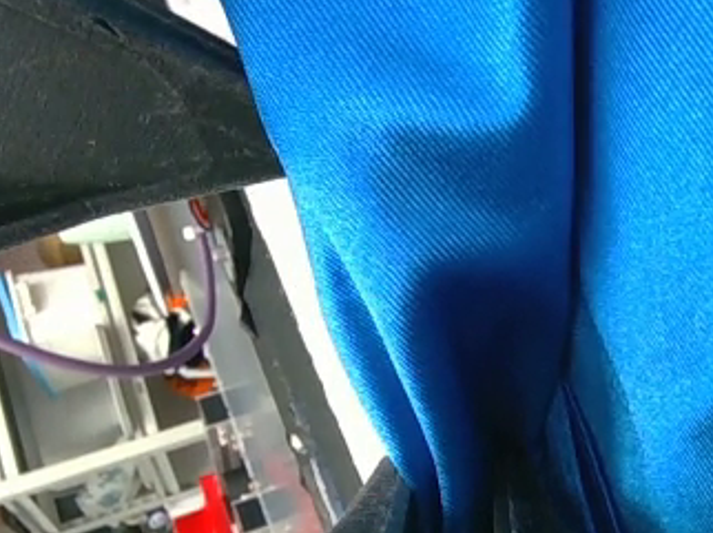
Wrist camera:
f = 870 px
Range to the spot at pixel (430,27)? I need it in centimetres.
Around 9.5 cm
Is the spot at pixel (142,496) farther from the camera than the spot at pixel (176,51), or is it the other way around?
The spot at pixel (142,496)
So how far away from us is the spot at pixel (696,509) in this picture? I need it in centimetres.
Around 9.6 cm
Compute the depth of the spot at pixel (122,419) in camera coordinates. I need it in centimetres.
Around 211.3 cm
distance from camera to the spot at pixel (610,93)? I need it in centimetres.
Around 9.5 cm
